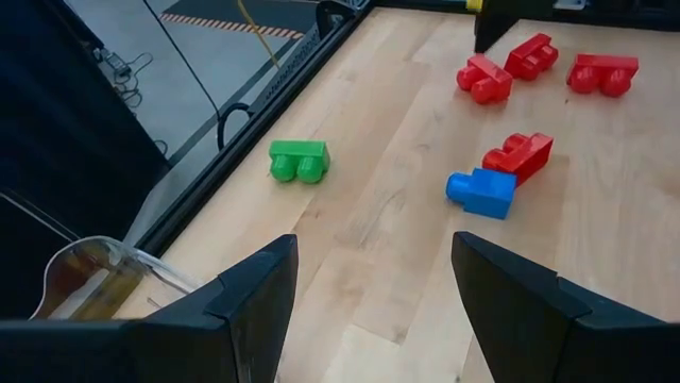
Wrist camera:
what length is the green block at column 301, row 159
Give it in cm.
6.4
closer to camera: the blue block at column 482, row 190 or the green block at column 301, row 159?
blue block
What's the depth to the long red block at column 523, row 155? Give it in cm.
33.3
Jaw opening for the green block at column 301, row 159? Give it in cm.
4.3
With the gripper opened to 4.5cm, will the blue block at column 482, row 190 fit between the fingers?
No.
Compute the norm of the vector from the blue block at column 482, row 190 to the green block at column 301, row 159. Give it in cm.
18.9
